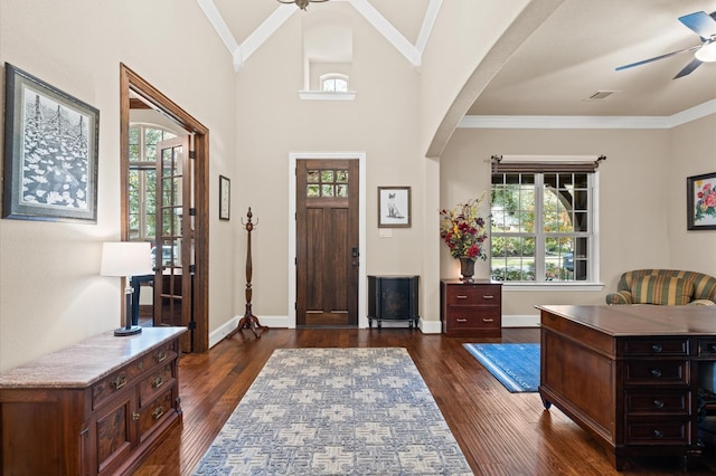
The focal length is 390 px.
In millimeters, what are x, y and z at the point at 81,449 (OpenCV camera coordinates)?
(-1182, 905, 1662)

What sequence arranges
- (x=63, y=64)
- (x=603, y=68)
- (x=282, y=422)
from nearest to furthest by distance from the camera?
(x=63, y=64)
(x=282, y=422)
(x=603, y=68)

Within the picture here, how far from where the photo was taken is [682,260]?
5328 mm

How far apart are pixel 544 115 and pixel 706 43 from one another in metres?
2.70

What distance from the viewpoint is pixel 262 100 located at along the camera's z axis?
17.7ft

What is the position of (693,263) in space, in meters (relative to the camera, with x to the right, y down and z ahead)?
(4.46, 0.33, 5.18)

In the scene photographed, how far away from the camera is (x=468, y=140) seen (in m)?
5.59

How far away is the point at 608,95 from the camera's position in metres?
4.75

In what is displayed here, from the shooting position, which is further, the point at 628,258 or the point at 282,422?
the point at 628,258

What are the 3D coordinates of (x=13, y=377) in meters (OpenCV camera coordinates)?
(-1.49, 0.60, 1.69)

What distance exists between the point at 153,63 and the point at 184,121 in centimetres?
68

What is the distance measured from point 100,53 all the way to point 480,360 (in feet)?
13.3

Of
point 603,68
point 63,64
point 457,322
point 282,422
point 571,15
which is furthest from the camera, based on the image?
point 457,322

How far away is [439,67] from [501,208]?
7.92 ft

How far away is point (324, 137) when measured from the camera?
544 centimetres

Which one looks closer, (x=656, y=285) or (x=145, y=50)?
(x=145, y=50)

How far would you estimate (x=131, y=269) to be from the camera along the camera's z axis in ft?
7.58

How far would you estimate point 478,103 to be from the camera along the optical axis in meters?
5.02

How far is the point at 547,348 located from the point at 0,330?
10.4 ft

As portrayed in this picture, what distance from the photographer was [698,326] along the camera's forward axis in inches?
86.4

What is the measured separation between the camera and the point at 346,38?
6164 mm

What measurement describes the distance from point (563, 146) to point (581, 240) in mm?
1407

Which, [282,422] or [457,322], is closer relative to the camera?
[282,422]
